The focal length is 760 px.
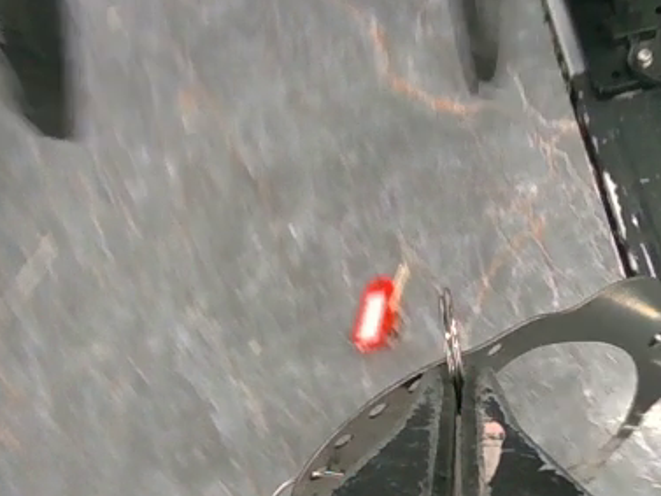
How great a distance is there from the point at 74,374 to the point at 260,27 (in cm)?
28.3

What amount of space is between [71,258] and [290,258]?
0.163 m

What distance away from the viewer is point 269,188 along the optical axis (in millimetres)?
525

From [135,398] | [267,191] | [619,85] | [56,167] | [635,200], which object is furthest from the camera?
[56,167]

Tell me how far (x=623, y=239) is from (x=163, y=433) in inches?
11.57

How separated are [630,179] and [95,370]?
1.158ft

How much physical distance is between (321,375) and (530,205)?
0.160 metres

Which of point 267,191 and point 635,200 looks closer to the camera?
point 635,200

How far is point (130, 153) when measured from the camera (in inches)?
23.01

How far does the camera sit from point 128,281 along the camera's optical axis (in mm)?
531

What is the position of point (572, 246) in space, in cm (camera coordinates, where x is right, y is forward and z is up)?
(14.1, 42.6, 0.1)

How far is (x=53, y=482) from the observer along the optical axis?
0.482 metres

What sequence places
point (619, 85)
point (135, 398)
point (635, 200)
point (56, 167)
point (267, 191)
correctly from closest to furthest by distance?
point (635, 200), point (619, 85), point (135, 398), point (267, 191), point (56, 167)

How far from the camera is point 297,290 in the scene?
18.92 inches

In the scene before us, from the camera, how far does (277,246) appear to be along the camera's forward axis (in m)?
0.501

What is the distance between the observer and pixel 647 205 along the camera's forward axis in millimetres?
419

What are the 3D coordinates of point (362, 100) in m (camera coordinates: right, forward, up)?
(0.024, 0.531, 0.101)

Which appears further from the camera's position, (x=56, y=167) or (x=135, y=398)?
(x=56, y=167)

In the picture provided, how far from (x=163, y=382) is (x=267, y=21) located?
282 mm

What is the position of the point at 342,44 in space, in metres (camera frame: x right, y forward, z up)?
(0.011, 0.561, 0.146)

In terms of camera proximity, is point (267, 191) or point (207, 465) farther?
point (267, 191)

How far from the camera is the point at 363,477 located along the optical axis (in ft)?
0.302

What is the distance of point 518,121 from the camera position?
18.81 inches
